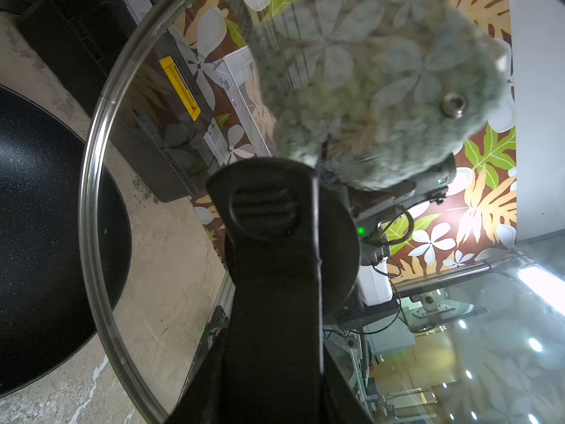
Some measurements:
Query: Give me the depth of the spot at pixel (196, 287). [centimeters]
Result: 64.2 centimeters
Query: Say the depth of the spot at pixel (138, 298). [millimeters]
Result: 457 millimeters
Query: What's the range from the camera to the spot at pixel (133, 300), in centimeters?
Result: 44.5 centimeters
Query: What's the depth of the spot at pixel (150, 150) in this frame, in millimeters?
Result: 510 millimeters
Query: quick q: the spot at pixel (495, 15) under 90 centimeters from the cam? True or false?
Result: true
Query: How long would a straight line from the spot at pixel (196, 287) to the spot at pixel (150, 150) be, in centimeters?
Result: 35.1 centimeters
